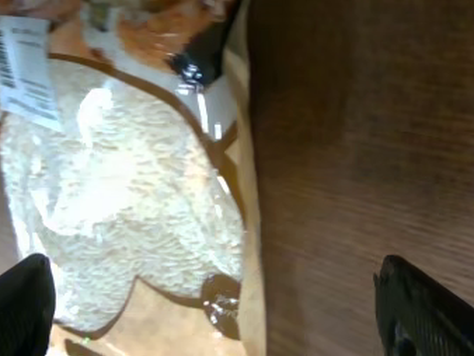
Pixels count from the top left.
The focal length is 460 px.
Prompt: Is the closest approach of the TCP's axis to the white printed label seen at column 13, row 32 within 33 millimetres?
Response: no

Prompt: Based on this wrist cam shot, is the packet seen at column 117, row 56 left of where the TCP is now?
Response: yes

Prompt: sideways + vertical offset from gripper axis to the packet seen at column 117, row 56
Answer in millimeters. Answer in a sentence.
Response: It's 27 millimetres to the left and 31 millimetres up.

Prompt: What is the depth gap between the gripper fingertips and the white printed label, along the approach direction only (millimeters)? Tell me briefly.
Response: The white printed label: 85 millimetres.

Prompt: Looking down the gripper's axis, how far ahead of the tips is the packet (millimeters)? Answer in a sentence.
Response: It's 56 millimetres.

